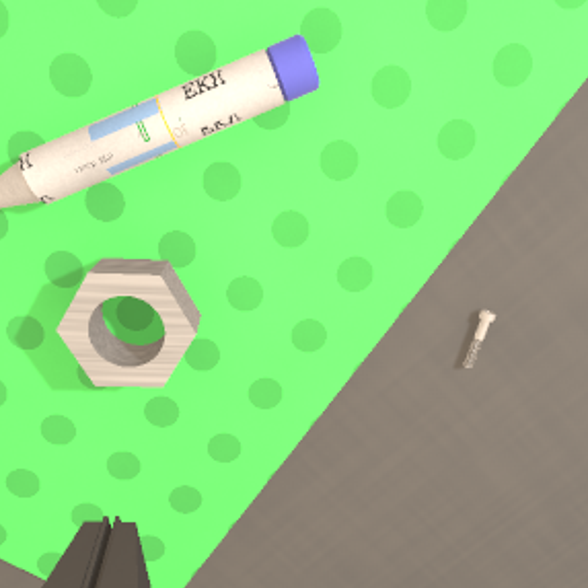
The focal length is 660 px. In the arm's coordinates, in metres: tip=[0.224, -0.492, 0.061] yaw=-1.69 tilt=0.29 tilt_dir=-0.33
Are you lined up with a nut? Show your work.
Nut: at (120, 354)
Going straight down, the gripper lands at: (182, 346)
Error right in the image ≈ -0.016 m
Error up in the image ≈ 0.001 m
Image right, in the arm's axes = (cos(yaw), sin(yaw)) = (cos(-1.69), sin(-1.69)) = (-0.119, -0.993)
Image up, in the arm's axes = (-sin(yaw), cos(yaw)) = (0.993, -0.119)
Move = error right × image right + error up × image up = -0.016 × (-0.119, -0.993) + 0.001 × (0.993, -0.119) = (0.003, 0.016) m
New position = tip + move = (0.224, -0.492) + (0.003, 0.016) = (0.227, -0.476) m
Length of the move = √(0.003² + 0.016²) = 0.016 m
Lined up (within 0.02 m)? 0.016 < 0.02, so yes
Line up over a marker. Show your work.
Marker: at (155, 126)
Going straight down, the gripper lands at: (182, 346)
Error right in the image ≈ -0.001 m
Error up in the image ≈ 0.062 m
Image right, in the arm's axes = (cos(yaw), sin(yaw)) = (cos(-1.69), sin(-1.69)) = (-0.119, -0.993)
Image up, in the arm's axes = (-sin(yaw), cos(yaw)) = (0.993, -0.119)
Move = error right × image right + error up × image up = -0.001 × (-0.119, -0.993) + 0.062 × (0.993, -0.119) = (0.062, -0.006) m
New position = tip + move = (0.224, -0.492) + (0.062, -0.006) = (0.286, -0.498) m
Length of the move = √(0.062² + (-0.006)²) = 0.062 m
Lined up before moving (within 0.02 m)? 0.062 ≥ 0.02, so no
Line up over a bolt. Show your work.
Bolt: at (480, 336)
Going straight down, the gripper lands at: (182, 346)
Error right in the image ≈ 0.090 m
Error up in the image ≈ 0.002 m
Image right, in the arm's axes = (cos(yaw), sin(yaw)) = (cos(-1.69), sin(-1.69)) = (-0.119, -0.993)
Image up, in the arm's axes = (-sin(yaw), cos(yaw)) = (0.993, -0.119)
Move = error right × image right + error up × image up = 0.090 × (-0.119, -0.993) + 0.002 × (0.993, -0.119) = (-0.009, -0.090) m
New position = tip + move = (0.224, -0.492) + (-0.009, -0.090) = (0.215, -0.582) m
Length of the move = √((-0.009)² + (-0.090)²) = 0.090 m
Lined up before moving (within 0.02 m)? 0.090 ≥ 0.02, so no
